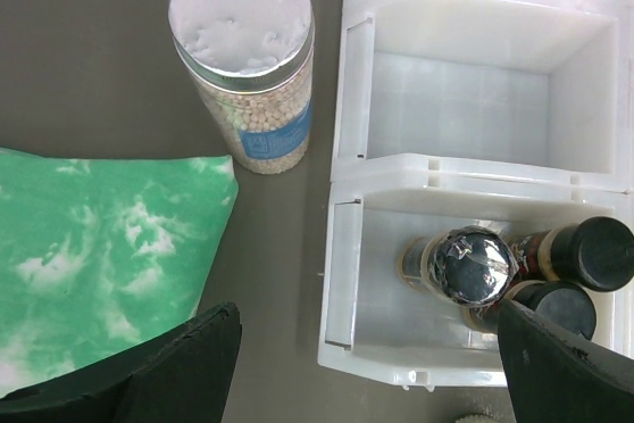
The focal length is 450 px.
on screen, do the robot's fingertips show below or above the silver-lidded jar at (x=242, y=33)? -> below
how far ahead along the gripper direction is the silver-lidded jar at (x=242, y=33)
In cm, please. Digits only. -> 9.7
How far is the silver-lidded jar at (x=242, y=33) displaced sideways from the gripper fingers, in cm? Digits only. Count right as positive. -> -5.0
